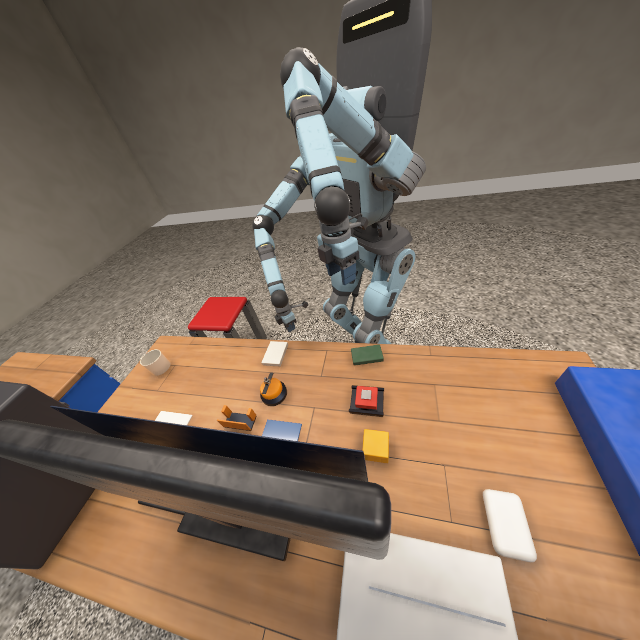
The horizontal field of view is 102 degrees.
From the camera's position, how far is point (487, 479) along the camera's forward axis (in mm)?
742

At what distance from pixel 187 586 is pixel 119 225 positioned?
18.747ft

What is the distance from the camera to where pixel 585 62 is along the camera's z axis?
120.83 inches

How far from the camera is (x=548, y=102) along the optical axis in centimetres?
336.1

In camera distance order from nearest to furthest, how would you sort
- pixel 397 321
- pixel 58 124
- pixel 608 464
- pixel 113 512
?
pixel 608 464, pixel 113 512, pixel 397 321, pixel 58 124

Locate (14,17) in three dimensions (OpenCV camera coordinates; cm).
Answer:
(-397.0, -393.1, 333.9)

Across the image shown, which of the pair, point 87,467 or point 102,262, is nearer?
point 87,467

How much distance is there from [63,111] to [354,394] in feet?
19.598

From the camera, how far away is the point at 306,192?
4.770 metres

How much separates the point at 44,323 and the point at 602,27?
7.464 m

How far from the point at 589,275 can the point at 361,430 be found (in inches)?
106.89

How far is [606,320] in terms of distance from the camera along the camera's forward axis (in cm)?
190.9

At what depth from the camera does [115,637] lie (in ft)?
3.867

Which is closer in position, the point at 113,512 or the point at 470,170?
the point at 113,512

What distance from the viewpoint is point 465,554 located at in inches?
22.66

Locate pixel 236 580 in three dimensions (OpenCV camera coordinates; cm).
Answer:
(-22.1, 69.0, 68.1)

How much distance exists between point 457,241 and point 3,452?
3520mm

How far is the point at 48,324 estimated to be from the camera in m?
3.246

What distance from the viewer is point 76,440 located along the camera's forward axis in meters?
0.442

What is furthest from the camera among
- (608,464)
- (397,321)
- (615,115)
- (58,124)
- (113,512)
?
(58,124)

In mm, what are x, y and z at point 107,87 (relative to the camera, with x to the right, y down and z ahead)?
(-3470, -3796, 4195)

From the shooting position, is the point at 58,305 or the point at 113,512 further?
the point at 58,305

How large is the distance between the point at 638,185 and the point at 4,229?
7978 mm
